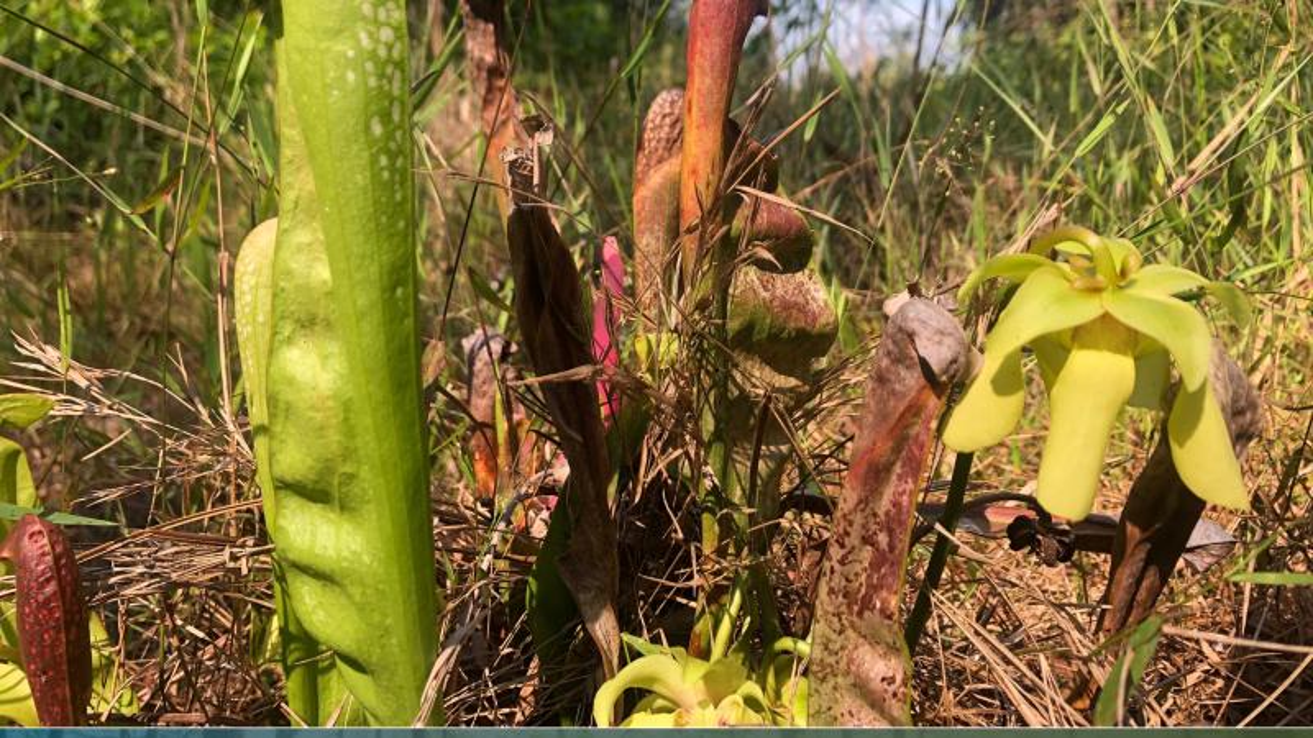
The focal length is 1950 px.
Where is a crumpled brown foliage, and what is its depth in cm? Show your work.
Location: (882, 525)
Endpoints: (842, 725), (924, 302)
Size in pixels = sqrt((924 - 842)^2 + (725 - 302)^2) = 431 px
True size ≈ 9.0 cm
Distance = focal length * true size / size in pixels = 1950 * 9.0 / 431 = 40.7 cm
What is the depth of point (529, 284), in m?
0.433
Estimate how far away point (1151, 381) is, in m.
0.391
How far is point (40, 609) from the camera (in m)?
0.419
